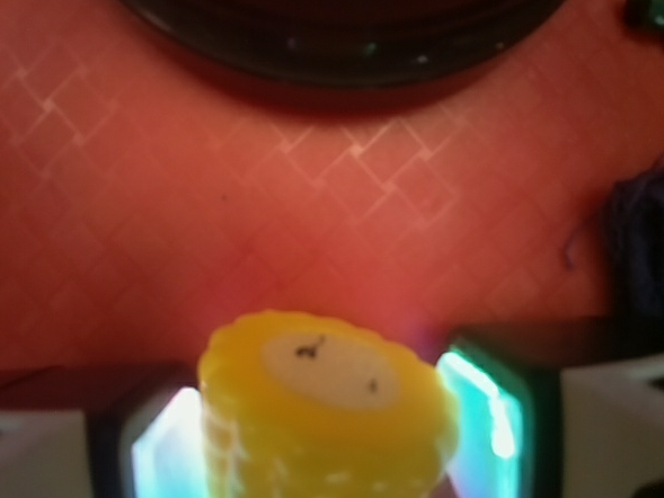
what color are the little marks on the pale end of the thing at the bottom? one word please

black

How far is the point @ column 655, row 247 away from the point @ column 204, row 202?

~71 mm

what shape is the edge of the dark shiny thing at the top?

it's a smooth, rounded curve.

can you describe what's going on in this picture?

a bumpy yellow object with a pale flat end is at the bottom, between what look like the gripper's fingers, with bright bluish-green light around it. behind it is a reddish surface, with the curved edge of something dark and shiny at the top. there's also something dark and fuzzy-looking over on the right.

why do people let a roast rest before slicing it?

resting helps the meat hold on to more of its juices when it's cut.

